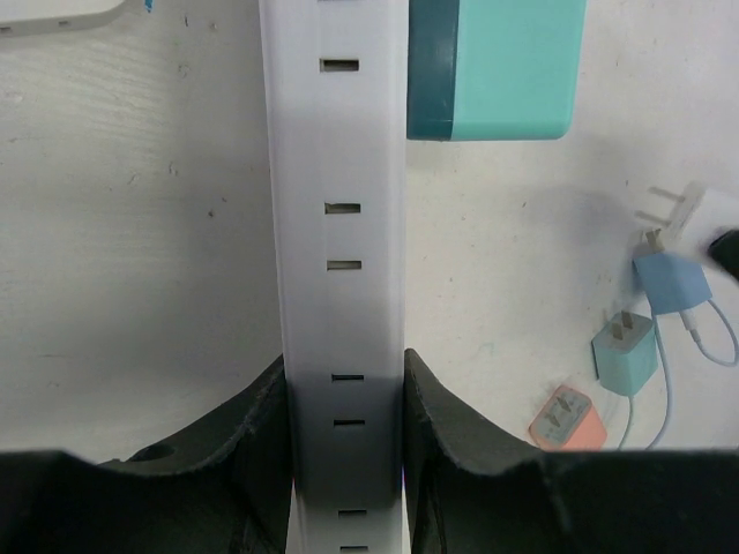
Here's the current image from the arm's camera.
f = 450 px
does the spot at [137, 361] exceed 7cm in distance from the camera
Yes
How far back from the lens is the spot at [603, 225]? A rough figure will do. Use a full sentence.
Measured from the camera, the spot at [603, 225] is 29cm away.
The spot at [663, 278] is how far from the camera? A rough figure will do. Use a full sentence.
The camera is separated from the spot at [663, 278] by 31cm.
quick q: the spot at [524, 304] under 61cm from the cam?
Yes
